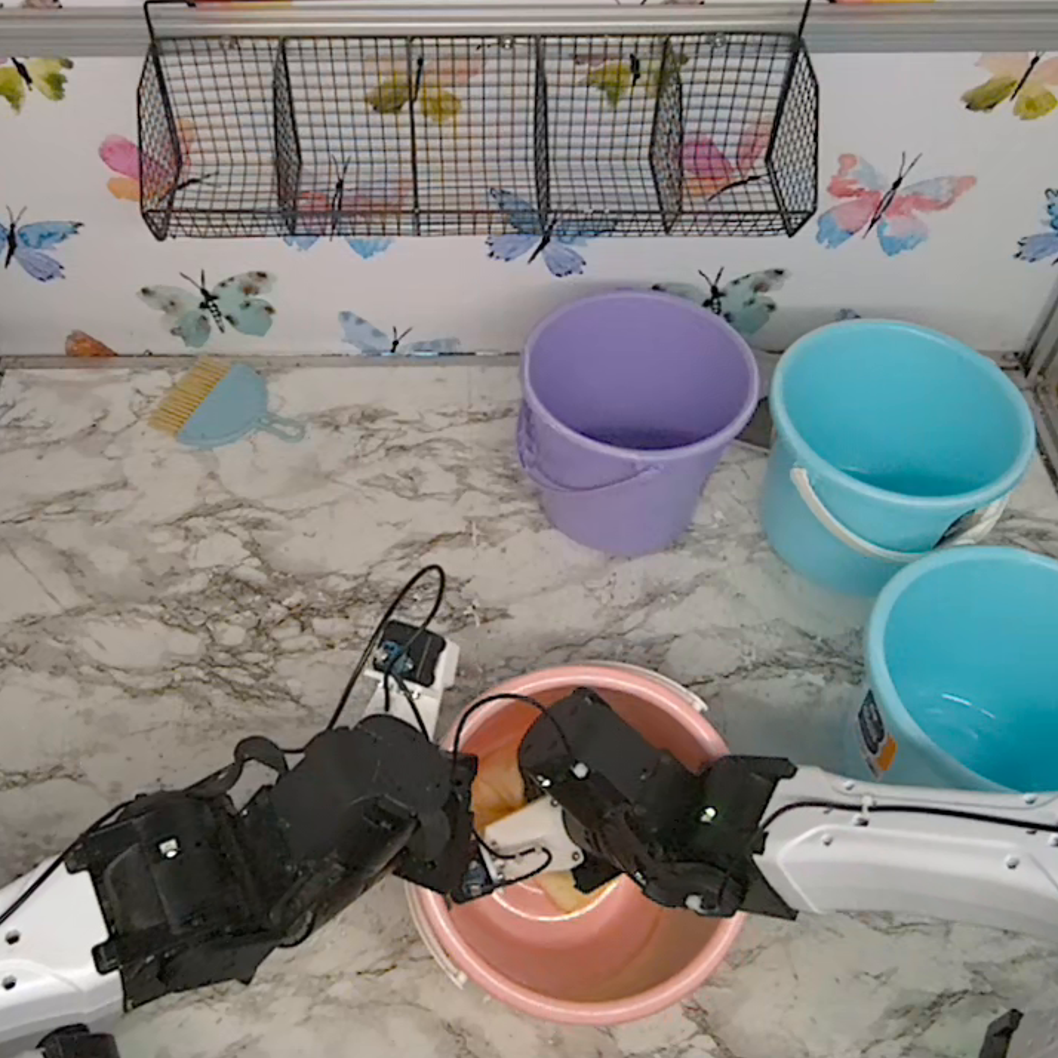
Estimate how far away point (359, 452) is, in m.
1.160
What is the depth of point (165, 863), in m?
0.511
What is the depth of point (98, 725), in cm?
96.4
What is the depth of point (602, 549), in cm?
107.4
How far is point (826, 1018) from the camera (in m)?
0.815
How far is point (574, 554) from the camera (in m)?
1.072
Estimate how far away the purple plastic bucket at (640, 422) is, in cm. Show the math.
Physical size: about 25.7 cm
Opposite edges: (631, 556), (648, 288)
Apparent size = sqrt((648 - 631)^2 + (556 - 288)^2) = 269 px
Focal length: about 1120 px
Distance = focal length * physical size / apparent size = 1120 * 25.7 / 269 = 107.0 cm
